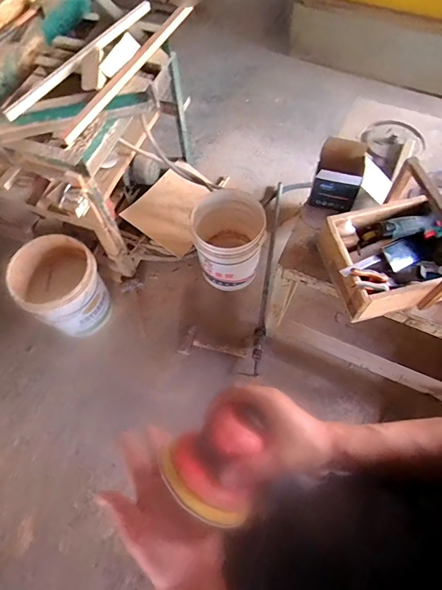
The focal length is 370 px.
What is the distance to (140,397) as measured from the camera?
147.6 centimetres

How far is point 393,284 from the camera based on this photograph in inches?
36.50

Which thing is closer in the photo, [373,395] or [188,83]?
[373,395]

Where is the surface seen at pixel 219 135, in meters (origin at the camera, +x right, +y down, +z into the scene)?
(-0.010, -0.917, 2.109)

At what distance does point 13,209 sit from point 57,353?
633 millimetres

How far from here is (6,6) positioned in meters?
1.206

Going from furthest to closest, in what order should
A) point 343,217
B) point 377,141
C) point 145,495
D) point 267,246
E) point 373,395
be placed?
point 267,246
point 373,395
point 377,141
point 343,217
point 145,495

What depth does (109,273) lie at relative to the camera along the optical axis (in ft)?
5.295

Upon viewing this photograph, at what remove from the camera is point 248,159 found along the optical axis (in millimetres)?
2137

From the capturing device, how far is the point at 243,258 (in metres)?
1.475

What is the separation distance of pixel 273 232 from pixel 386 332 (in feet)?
2.225

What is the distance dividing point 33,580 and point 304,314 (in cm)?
138.4

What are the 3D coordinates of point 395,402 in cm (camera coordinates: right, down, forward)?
(68.0, 41.9, 143.0)

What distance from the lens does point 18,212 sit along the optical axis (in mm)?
1552

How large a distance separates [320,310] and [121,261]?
0.910 m

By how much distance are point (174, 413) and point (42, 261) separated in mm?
787

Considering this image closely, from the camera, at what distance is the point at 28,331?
5.186 ft

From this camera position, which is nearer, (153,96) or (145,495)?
(145,495)

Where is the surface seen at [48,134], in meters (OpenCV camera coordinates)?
(-0.529, -0.493, 1.126)

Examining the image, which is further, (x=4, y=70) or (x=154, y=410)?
(x=154, y=410)

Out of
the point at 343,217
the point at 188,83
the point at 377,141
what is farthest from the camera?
the point at 188,83

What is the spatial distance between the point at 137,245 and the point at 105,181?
0.993ft

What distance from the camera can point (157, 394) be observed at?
151.3 cm
